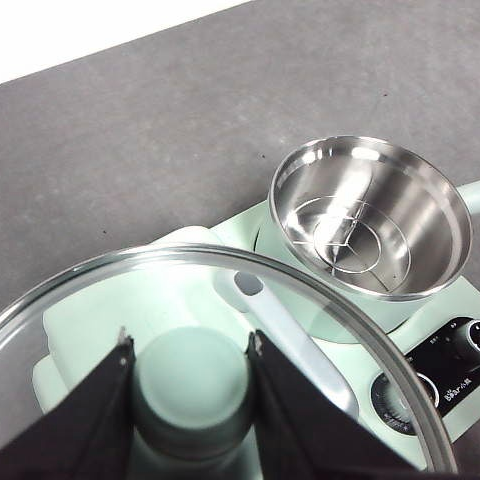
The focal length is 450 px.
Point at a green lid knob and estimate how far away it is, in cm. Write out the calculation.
Location: (190, 387)
Edge pixels: (192, 327), (192, 459)
Size in the image = 459 - 327 = 132 px
Real size ≈ 2.8 cm
Depth = focal length × real size / size in the image = 450 × 2.8 / 132 = 9.5 cm
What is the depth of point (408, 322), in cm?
40.3
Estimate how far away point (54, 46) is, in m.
0.624
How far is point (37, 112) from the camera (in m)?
0.592
